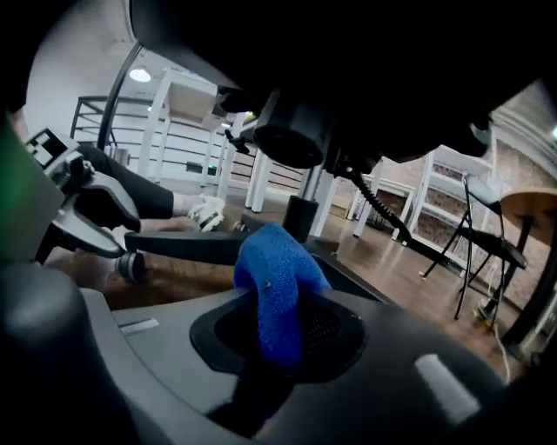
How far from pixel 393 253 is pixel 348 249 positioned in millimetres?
572

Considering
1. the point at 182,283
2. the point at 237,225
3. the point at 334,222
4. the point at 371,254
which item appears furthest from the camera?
the point at 334,222

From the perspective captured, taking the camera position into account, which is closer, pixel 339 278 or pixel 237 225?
pixel 339 278

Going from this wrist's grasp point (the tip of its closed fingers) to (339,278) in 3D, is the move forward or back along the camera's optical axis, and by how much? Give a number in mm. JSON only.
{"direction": "forward", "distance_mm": 85}

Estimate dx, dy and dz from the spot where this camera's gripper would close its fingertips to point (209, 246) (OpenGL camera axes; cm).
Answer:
(-10.7, 0.9, -8.7)

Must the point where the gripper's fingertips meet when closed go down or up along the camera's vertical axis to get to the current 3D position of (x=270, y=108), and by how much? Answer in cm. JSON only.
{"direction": "up", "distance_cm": 14.3}

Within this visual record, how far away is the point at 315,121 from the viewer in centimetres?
8.4

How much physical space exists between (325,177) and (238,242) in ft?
1.44

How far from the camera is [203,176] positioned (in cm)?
138.5

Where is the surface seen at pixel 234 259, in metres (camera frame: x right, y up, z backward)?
(-0.075, -0.066, -0.202)

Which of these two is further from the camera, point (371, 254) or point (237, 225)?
point (371, 254)

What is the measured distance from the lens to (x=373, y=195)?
213 mm

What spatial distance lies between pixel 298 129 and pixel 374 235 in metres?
1.72

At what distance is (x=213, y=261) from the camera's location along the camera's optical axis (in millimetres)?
201

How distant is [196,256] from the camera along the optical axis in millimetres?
195

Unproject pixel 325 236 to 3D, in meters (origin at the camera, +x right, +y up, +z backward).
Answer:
(0.292, -0.117, -0.826)

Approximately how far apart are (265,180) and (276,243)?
0.84 m

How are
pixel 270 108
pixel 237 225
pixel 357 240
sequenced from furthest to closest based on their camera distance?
pixel 357 240, pixel 237 225, pixel 270 108

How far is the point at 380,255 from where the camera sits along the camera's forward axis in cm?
74.4

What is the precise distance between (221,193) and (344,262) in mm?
861

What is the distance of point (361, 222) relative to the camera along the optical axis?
3.386 feet

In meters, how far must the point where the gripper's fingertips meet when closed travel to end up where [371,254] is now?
0.88

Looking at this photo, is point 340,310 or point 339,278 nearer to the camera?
point 340,310

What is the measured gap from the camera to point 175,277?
0.24 metres

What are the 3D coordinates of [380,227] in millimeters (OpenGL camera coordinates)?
(1786, -149, -1998)

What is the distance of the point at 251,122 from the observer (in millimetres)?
1023

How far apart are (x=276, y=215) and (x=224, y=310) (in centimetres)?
94.0
